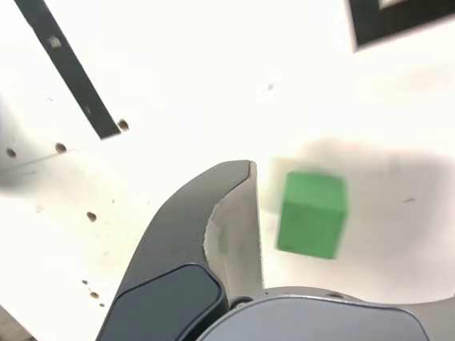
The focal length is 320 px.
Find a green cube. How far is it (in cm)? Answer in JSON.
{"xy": [313, 214], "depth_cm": 19.2}
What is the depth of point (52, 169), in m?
0.264
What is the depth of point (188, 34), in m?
0.188
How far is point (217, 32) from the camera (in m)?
0.185
